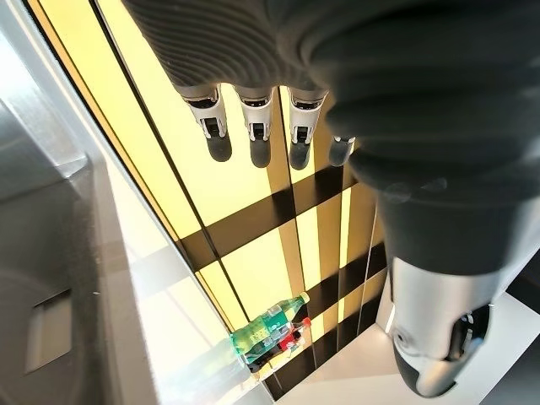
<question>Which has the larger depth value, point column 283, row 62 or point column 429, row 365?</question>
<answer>point column 429, row 365</answer>
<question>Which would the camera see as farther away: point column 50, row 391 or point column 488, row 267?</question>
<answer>point column 50, row 391</answer>
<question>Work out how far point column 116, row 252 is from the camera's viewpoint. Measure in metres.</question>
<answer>0.168</answer>
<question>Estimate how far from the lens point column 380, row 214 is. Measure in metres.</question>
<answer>0.083</answer>
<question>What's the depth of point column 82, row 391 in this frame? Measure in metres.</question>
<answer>0.111</answer>
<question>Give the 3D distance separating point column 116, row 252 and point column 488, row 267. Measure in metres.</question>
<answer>0.186</answer>
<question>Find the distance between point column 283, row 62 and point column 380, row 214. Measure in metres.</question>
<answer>0.053</answer>
